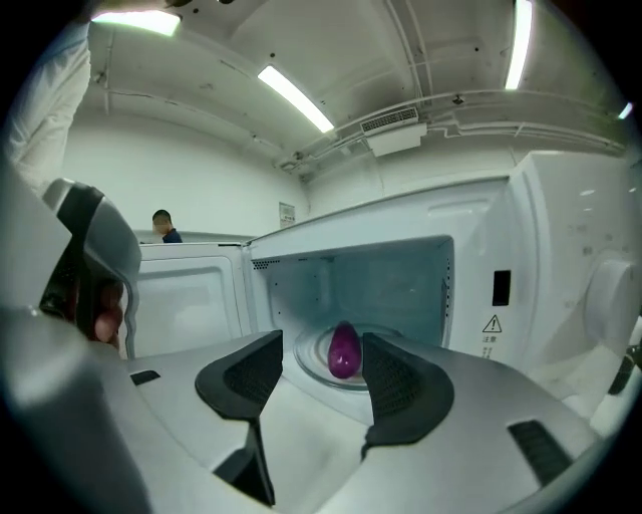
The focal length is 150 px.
1. I'm wondering how far pixel (268, 205) is from pixel (390, 141). In feet, please.
7.8ft.
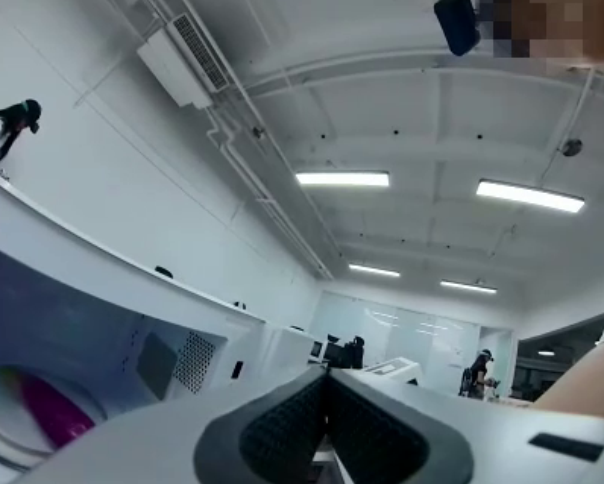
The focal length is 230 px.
2. I'm wondering how far pixel (395, 164) is from pixel (383, 336). In feet, please.
13.0ft.
